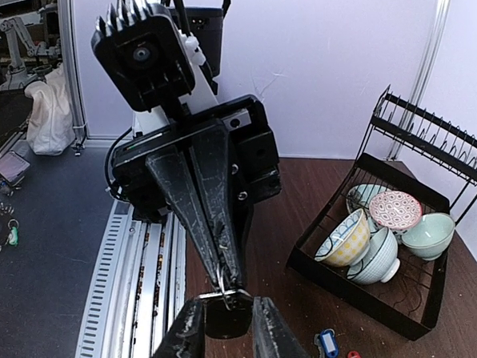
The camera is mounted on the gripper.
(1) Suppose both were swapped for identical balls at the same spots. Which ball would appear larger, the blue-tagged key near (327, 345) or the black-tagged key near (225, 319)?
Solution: The black-tagged key.
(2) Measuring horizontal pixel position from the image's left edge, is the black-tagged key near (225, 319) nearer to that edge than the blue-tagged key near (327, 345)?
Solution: Yes.
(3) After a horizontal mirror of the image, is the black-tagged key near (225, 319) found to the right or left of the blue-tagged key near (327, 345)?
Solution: Right.
